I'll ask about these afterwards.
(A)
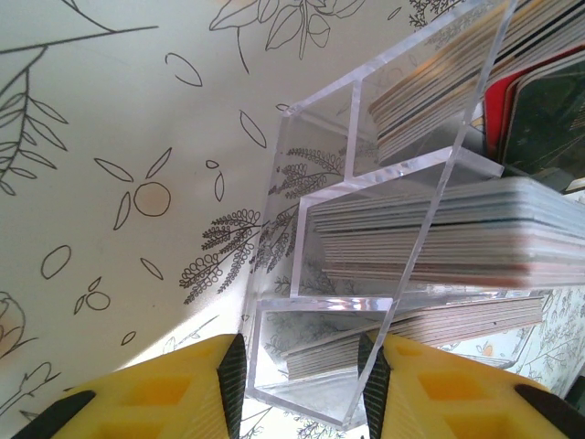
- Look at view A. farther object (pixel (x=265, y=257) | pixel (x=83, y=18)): pixel (x=265, y=257)
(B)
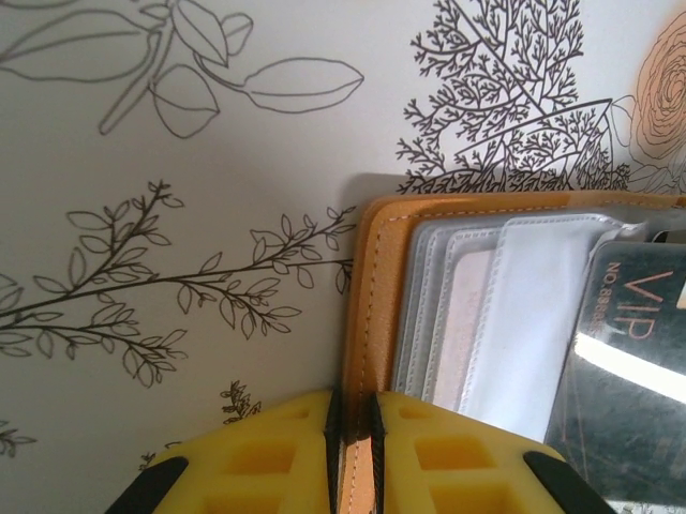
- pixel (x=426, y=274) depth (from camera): 82 millimeters
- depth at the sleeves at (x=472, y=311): 88 millimeters
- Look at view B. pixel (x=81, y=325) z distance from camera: 64 millimeters
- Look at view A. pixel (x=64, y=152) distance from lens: 78 millimeters
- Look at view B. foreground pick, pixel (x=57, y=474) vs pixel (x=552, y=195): pixel (x=57, y=474)
